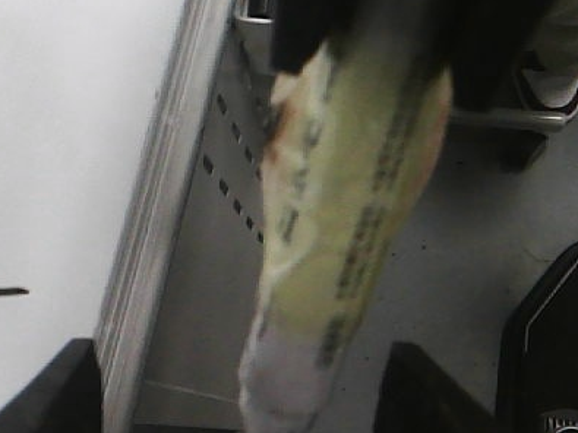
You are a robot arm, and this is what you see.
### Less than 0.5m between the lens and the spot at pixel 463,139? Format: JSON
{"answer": false}

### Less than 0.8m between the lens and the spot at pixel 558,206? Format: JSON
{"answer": false}

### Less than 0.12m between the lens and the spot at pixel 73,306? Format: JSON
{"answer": false}

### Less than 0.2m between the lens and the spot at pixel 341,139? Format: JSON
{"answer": true}

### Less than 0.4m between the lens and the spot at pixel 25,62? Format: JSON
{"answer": true}

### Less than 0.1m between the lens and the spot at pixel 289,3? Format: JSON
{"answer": true}

